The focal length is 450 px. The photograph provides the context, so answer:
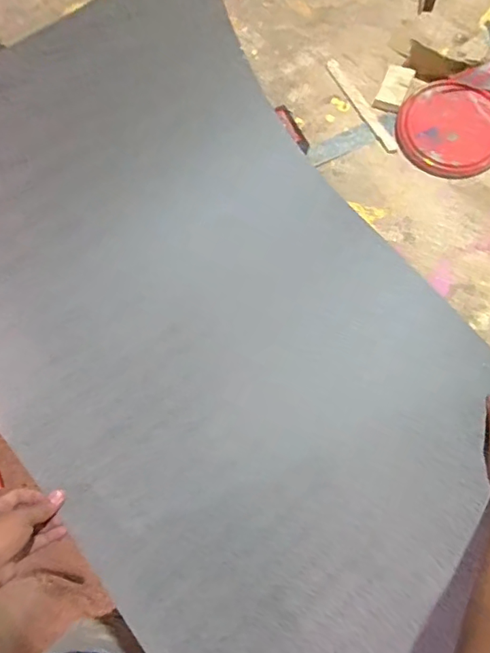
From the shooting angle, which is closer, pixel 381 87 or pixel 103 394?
pixel 103 394

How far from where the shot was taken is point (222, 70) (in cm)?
66.5

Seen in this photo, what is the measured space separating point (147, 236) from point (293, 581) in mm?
519

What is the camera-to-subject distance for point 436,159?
73.8 centimetres

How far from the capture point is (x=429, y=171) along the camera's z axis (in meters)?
0.740

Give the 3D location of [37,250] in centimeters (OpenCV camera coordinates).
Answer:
(-29.0, -10.3, 66.1)

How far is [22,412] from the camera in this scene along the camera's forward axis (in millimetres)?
619

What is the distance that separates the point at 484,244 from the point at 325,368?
325 mm

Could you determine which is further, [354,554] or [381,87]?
[381,87]

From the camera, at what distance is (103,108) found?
2.104 ft

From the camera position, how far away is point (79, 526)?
576mm

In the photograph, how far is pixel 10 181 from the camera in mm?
633

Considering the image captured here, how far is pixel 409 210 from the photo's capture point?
720mm

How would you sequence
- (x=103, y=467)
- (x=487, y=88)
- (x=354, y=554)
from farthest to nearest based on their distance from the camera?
1. (x=487, y=88)
2. (x=103, y=467)
3. (x=354, y=554)

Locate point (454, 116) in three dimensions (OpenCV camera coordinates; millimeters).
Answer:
(347, -343, 755)

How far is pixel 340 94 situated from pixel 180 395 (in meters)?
0.585

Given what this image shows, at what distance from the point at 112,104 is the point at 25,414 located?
0.432 m

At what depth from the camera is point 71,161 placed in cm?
65.5

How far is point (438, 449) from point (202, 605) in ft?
1.210

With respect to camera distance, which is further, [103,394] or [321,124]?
[321,124]

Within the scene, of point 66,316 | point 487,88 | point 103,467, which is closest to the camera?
point 103,467

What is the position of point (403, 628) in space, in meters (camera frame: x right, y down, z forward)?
(0.194, 0.371, 0.509)

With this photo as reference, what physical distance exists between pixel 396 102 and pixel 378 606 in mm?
771
